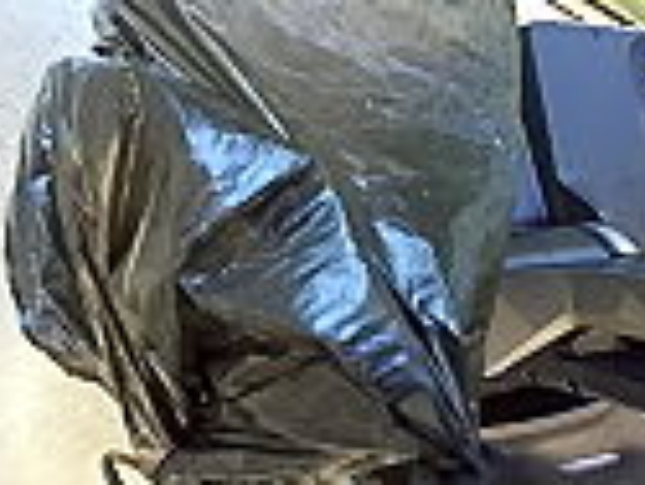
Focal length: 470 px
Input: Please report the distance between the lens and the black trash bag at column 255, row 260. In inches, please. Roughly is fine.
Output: 6 in
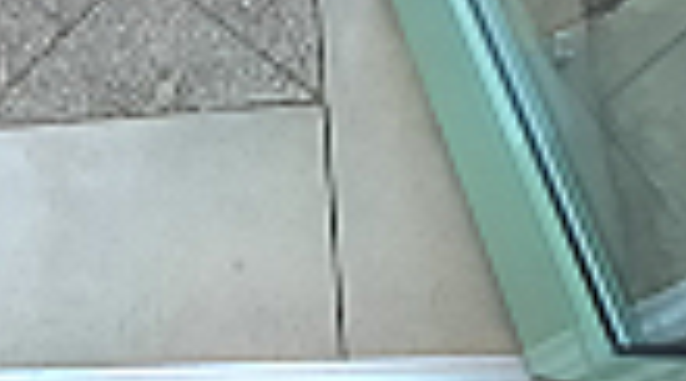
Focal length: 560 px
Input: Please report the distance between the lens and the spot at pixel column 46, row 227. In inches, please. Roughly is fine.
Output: 43 in
